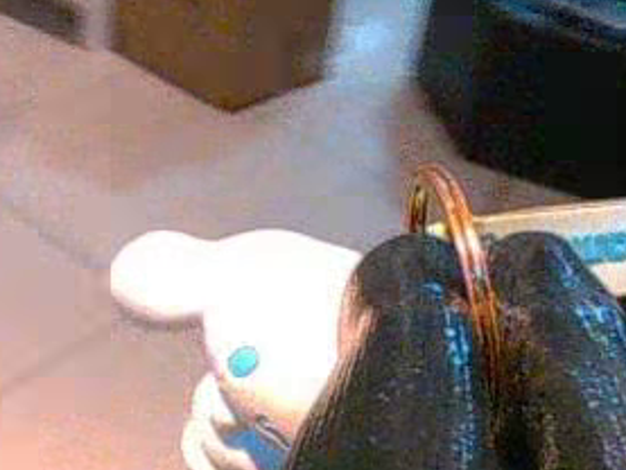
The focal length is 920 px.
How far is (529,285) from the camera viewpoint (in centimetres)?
8.1

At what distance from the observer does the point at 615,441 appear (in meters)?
0.061

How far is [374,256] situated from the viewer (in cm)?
8.9

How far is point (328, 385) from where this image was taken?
0.241 feet

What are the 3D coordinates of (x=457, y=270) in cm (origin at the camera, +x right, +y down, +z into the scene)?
(1.4, 0.3, 8.5)

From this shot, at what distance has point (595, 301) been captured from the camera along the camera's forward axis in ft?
0.256

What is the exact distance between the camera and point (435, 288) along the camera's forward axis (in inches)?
3.15

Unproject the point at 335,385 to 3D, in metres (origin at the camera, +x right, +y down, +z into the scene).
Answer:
(0.002, 0.012, 0.072)

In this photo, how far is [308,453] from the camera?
6.7 cm

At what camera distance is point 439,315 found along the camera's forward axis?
0.246 feet

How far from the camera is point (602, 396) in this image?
0.213 ft
